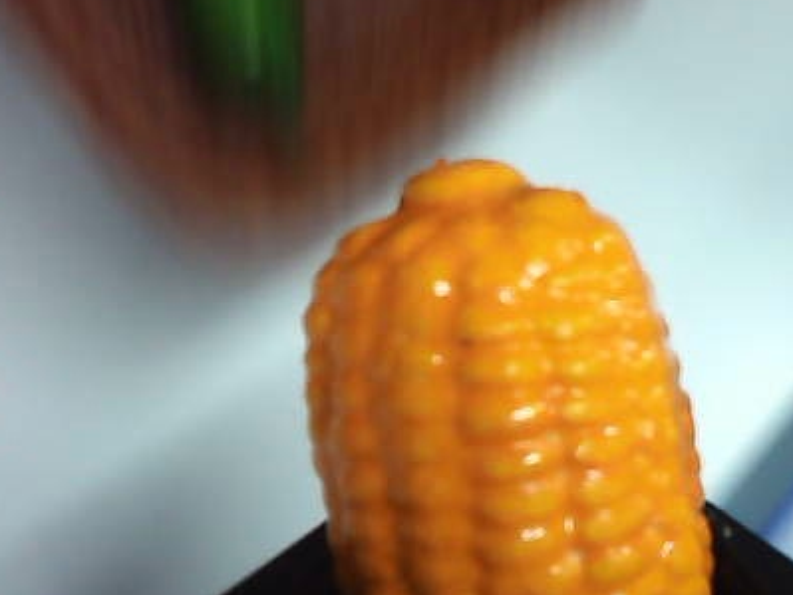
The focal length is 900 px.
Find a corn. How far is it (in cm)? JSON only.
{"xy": [511, 510], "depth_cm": 9.2}
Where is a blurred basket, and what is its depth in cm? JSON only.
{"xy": [358, 12], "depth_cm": 37.8}
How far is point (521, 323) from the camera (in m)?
0.093
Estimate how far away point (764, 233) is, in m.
0.452
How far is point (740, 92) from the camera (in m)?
0.480
